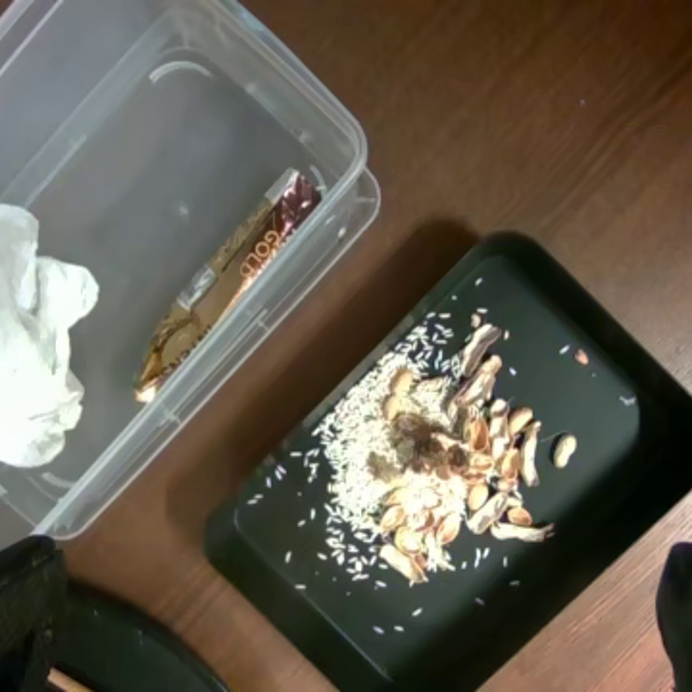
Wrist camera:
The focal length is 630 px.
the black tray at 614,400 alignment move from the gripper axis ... Right by 16.0 cm and down by 12.5 cm.
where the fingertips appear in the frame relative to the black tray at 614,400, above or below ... Below.
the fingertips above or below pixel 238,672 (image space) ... Above.
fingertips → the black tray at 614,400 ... 33.9 cm.
